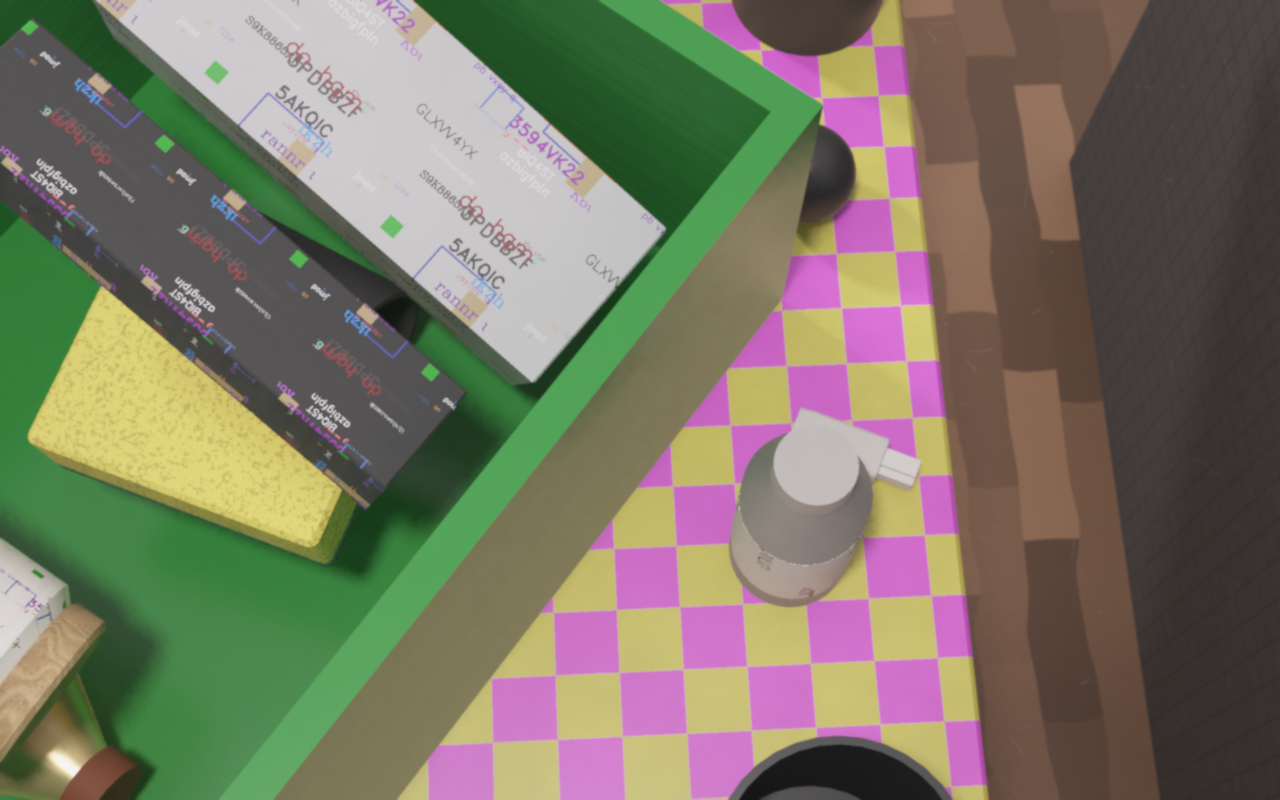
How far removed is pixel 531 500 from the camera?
0.607 m

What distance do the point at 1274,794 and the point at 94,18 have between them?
0.834m

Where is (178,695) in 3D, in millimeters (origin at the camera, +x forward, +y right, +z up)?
(726, -182, -117)

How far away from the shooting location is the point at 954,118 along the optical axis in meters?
1.577

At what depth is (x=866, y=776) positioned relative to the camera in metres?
0.670

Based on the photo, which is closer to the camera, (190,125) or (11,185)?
(11,185)

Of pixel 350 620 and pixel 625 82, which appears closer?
pixel 625 82

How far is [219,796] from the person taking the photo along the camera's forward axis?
713 millimetres

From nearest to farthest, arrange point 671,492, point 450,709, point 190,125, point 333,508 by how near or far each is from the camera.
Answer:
point 333,508 < point 450,709 < point 671,492 < point 190,125

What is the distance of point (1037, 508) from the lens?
4.786 feet

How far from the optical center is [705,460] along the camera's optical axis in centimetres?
76.6

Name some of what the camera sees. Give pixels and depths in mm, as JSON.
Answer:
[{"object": "bottle", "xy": [799, 516], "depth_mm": 658}]

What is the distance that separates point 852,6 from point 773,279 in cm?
13.9

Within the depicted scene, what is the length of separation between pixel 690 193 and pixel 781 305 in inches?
3.34

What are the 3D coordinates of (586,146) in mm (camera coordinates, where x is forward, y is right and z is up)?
(756, -22, 104)

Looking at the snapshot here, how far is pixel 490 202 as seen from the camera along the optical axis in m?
0.656

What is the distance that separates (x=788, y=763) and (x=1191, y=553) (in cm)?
72.3

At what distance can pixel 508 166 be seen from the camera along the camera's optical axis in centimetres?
65.7
